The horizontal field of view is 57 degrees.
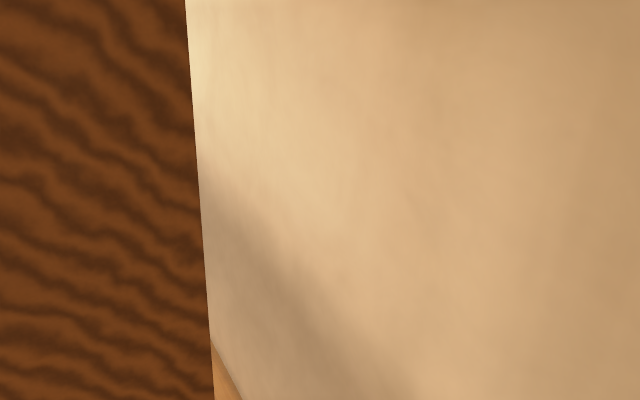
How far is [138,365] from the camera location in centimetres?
70.9

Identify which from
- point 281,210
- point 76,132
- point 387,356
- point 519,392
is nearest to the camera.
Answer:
point 76,132

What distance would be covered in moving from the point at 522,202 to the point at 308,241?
0.72 m

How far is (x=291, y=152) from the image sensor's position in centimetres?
141.1

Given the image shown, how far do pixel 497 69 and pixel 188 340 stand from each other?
0.52 m

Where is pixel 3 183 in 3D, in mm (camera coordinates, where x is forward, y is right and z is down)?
(549, -296, -15)

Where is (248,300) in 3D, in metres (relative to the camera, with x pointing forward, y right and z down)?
(1.973, -0.241, 0.338)

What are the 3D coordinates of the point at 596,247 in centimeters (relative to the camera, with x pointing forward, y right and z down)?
(67.7, 31.9, 5.5)

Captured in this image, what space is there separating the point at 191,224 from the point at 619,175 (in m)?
0.47

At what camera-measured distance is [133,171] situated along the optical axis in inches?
23.76

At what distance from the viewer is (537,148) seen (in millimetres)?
727

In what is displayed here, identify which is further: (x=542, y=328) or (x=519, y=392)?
(x=519, y=392)

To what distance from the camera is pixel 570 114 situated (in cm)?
67.4

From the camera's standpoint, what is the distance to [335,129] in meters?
1.19

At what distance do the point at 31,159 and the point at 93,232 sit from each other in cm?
10.0

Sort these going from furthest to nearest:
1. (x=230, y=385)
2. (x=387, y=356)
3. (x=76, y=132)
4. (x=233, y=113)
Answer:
(x=230, y=385) → (x=233, y=113) → (x=387, y=356) → (x=76, y=132)

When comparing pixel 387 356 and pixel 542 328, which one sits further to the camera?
pixel 387 356

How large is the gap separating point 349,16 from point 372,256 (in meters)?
0.46

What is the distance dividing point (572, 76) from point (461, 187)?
25.3 centimetres

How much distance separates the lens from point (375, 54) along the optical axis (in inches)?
39.67

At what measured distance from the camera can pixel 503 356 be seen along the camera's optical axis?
0.86 meters

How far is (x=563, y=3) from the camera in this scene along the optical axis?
65.4cm

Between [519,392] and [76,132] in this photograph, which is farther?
[519,392]
